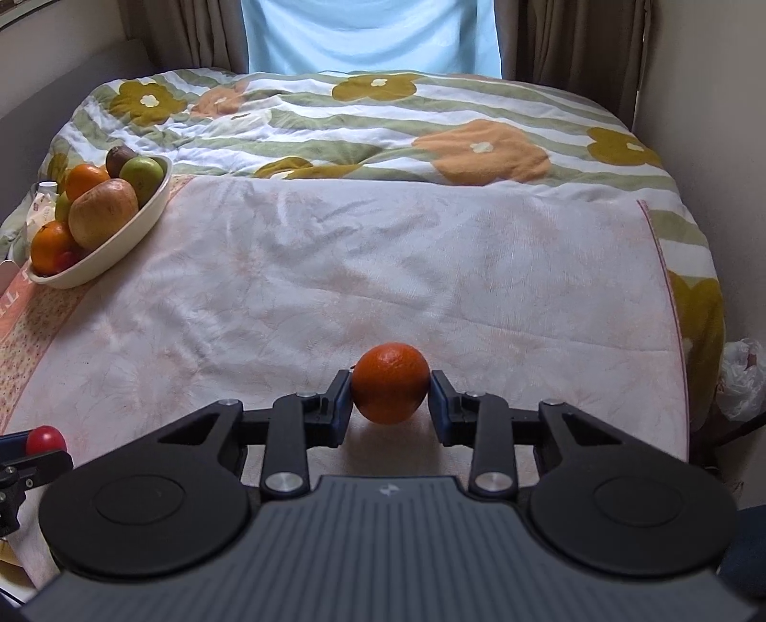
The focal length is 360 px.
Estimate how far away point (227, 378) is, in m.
0.188
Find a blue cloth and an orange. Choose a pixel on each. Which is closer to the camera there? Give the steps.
Blue cloth: at (293, 37), depth ≈ 127.9 cm
Orange: at (392, 376), depth ≈ 12.9 cm
Comparison: 12.9 < 127.9
Answer: orange
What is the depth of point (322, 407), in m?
0.104
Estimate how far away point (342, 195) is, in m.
0.291
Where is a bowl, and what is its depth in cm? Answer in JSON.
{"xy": [94, 264], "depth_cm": 23.0}
